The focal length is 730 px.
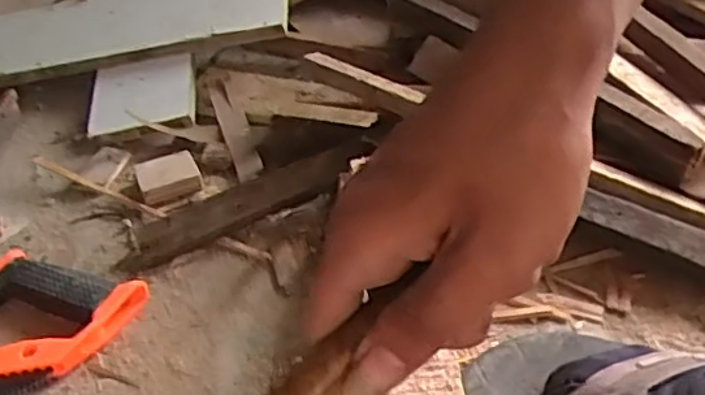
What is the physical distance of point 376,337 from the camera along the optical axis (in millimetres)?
242

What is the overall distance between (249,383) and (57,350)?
5.31 inches

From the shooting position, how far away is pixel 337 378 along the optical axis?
0.247m

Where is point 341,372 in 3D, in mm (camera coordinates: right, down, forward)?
(-4, 59, 247)

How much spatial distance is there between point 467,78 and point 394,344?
0.090 metres

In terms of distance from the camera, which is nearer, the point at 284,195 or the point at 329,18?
the point at 284,195

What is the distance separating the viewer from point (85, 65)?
30.00 inches

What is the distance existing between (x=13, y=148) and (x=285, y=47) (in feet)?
0.951

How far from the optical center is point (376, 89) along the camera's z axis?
1.959ft

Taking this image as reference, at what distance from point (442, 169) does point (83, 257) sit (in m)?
0.456

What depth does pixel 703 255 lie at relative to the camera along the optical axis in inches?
20.81

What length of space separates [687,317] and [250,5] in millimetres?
571

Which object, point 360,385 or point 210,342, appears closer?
point 360,385

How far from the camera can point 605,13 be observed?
0.744ft

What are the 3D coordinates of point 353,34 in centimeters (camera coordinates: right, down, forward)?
(0.1, -19.4, 86.8)

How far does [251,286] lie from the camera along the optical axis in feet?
1.826

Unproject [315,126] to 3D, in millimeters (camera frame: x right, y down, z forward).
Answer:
(-34, -65, 670)

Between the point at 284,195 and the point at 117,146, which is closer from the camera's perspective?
the point at 284,195

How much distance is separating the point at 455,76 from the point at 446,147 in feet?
0.102

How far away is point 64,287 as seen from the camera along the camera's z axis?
54.5 cm

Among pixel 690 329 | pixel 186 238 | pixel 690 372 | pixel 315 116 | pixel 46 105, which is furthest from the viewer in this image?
pixel 46 105

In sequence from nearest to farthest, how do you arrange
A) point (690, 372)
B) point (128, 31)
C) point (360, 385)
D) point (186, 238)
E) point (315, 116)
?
point (360, 385) < point (690, 372) < point (186, 238) < point (315, 116) < point (128, 31)

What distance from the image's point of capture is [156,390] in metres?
0.497
